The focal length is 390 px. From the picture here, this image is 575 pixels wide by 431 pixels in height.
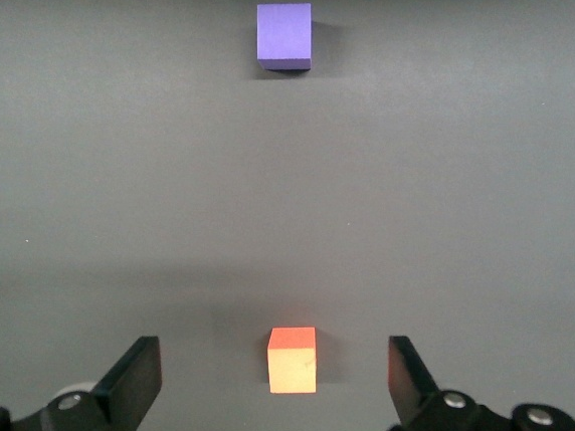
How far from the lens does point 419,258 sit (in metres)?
0.530

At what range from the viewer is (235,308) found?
0.561 metres

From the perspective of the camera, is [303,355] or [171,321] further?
[171,321]

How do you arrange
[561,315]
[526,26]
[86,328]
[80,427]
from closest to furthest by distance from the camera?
[80,427]
[526,26]
[561,315]
[86,328]

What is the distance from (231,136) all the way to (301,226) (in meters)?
0.154

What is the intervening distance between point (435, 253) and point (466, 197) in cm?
8.6

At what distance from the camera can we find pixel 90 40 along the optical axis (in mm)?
515

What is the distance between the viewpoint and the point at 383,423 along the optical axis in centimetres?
57.3

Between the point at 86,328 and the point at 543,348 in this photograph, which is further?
the point at 86,328

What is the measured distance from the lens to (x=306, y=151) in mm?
518

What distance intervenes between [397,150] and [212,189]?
9.99 inches

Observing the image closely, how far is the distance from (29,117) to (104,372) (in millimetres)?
388

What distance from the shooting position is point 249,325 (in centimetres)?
56.3

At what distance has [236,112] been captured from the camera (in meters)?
0.516

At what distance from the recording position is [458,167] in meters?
0.507

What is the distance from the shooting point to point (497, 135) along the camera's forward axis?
0.497 metres

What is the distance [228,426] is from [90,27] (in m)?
0.601

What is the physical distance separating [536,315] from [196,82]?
0.562 meters

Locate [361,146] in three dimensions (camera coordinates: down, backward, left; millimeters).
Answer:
(-92, -512, -97)

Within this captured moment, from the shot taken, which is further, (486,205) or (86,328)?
(86,328)

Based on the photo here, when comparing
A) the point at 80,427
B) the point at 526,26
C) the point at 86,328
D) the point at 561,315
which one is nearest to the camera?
the point at 80,427

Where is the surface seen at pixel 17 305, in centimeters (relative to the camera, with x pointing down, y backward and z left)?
(13.6, -58.5, 40.6)

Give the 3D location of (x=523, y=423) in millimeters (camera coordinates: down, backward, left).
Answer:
(51, -95, -58)
